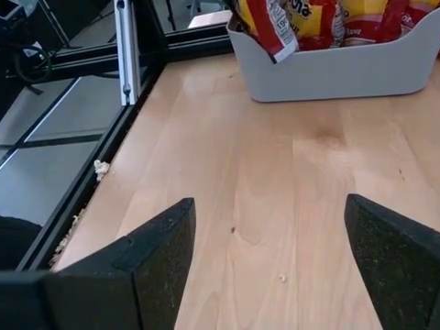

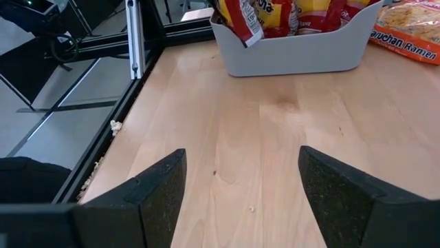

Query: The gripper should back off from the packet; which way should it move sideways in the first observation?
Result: Left
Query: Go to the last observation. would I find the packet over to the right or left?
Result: Right
